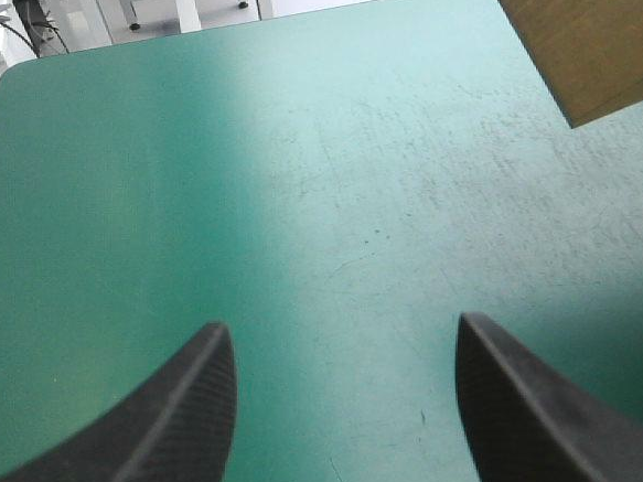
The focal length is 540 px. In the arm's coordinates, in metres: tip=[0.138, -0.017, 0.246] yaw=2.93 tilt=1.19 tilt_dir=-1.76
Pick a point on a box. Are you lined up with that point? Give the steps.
Box: pixel (607, 38)
Going straight down, the gripper lands: below the image
Gap right in the image ≈ 0.117 m
Gap up in the image ≈ 0.157 m
Image right, in the arm's axes = (cos(yaw), sin(yaw)) = (cos(2.93), sin(2.93)) = (-0.978, 0.210)
Image up, in the arm's axes = (-sin(yaw), cos(yaw)) = (-0.210, -0.978)
Move = gap right × image right + gap up × image up = 0.117 × (-0.978, 0.210) + 0.157 × (-0.210, -0.978) = (-0.147, -0.129) m
Target = tip + move = (0.138, -0.017) + (-0.147, -0.129) = (-0.009, -0.146) m
Distance to move = √((-0.147)² + (-0.129)²) = 0.196 m
Lined up (within 0.02 m)? 0.196 ≥ 0.02, so no
